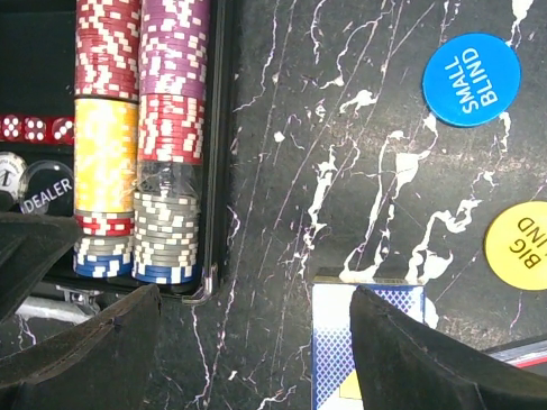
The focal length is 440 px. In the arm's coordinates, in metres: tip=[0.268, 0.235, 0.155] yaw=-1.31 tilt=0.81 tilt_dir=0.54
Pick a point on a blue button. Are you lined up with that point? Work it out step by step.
Blue button: at (472, 78)
Going straight down, the gripper lands at: (314, 251)
Gap right in the image ≈ 0.087 m
Gap up in the image ≈ 0.101 m
Image right, in the arm's axes = (cos(yaw), sin(yaw)) = (cos(-1.31), sin(-1.31)) = (0.258, -0.966)
Image up, in the arm's axes = (-sin(yaw), cos(yaw)) = (0.966, 0.258)
Move = gap right × image right + gap up × image up = 0.087 × (0.258, -0.966) + 0.101 × (0.966, 0.258) = (0.120, -0.058) m
Goal = tip + move = (0.268, 0.235) + (0.120, -0.058) = (0.388, 0.177) m
Distance to move = √(0.120² + (-0.058)²) = 0.133 m
Lined up (within 0.02 m)? 0.133 ≥ 0.02, so no
